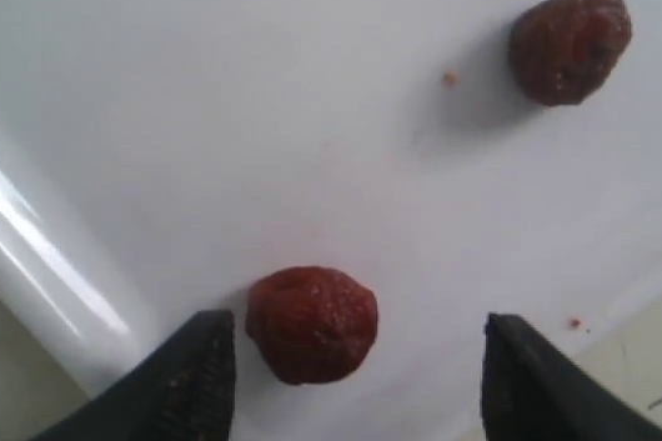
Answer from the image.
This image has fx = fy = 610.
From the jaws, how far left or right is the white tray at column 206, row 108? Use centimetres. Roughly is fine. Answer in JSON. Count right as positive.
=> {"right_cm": -3}
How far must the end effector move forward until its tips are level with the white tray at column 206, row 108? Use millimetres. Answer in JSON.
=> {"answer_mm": 31}
